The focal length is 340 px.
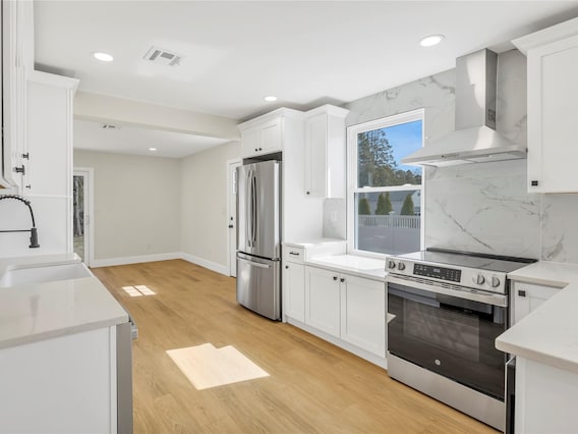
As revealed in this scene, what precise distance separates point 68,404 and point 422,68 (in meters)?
3.23

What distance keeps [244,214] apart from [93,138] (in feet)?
11.2

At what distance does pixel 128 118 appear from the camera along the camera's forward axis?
12.0 ft

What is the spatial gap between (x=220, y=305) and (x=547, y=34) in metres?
4.14

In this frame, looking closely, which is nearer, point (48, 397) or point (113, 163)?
point (48, 397)

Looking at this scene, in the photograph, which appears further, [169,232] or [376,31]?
[169,232]

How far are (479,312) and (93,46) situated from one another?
324 cm

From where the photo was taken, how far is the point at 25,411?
3.41ft

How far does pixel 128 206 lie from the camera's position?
7449mm

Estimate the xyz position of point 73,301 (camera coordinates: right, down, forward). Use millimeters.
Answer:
(-901, 351, 1380)

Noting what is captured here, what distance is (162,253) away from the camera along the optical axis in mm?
7917

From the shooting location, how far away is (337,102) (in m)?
3.90

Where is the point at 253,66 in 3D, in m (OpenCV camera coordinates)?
(-0.30, -1.28, 2.87)

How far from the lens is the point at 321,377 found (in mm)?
2644

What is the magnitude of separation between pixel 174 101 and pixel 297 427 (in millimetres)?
3355

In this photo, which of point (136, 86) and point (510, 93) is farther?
point (136, 86)

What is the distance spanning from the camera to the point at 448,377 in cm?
232

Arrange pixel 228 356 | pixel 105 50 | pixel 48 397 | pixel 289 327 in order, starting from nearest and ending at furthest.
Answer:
pixel 48 397 → pixel 105 50 → pixel 228 356 → pixel 289 327

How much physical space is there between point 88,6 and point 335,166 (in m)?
2.60

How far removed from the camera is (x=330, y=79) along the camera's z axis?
3.19 m

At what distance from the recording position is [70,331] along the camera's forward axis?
1.09 m

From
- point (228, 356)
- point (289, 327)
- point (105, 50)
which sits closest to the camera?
point (105, 50)

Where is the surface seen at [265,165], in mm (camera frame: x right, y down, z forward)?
(-281, -595, 3908)
